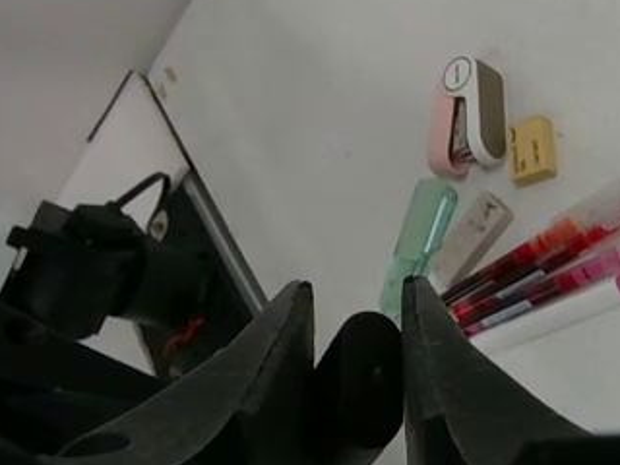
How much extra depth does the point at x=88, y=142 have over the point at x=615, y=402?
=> Around 50.5 centimetres.
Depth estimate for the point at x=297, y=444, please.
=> Around 11.6 centimetres.
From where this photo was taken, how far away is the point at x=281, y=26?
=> Around 62.1 centimetres.
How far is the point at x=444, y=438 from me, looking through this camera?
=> Around 7.4 centimetres.
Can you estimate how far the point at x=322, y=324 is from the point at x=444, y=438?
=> Around 42.4 centimetres.
